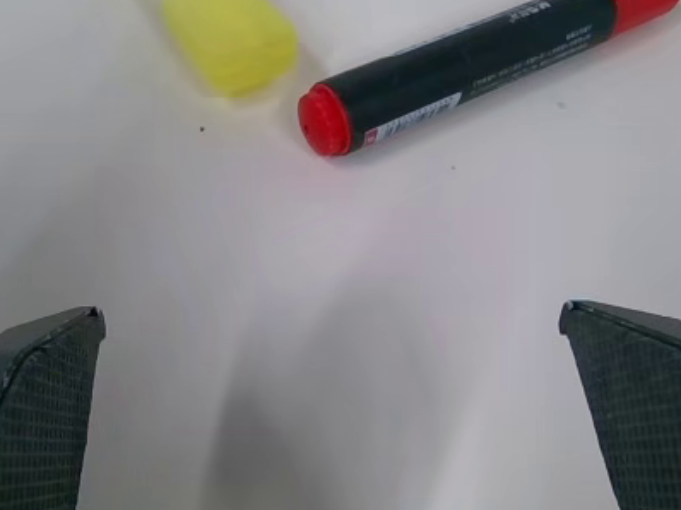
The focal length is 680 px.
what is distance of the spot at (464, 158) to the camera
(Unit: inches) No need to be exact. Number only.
7
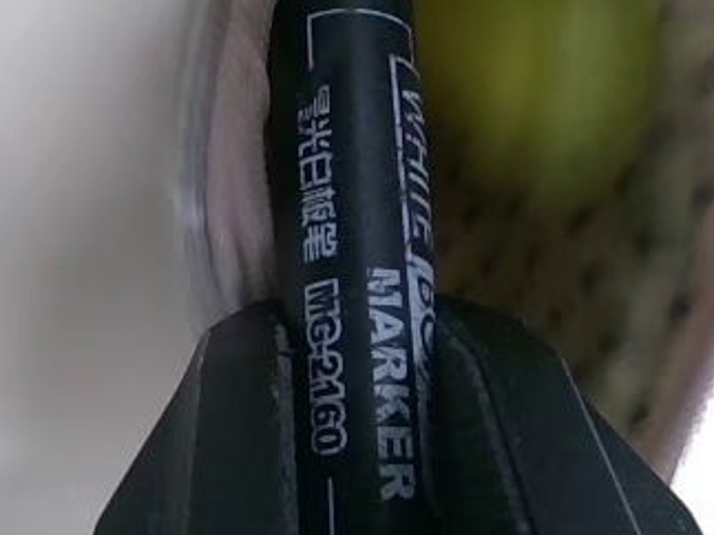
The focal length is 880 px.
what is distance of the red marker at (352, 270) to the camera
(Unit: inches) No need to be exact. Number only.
3
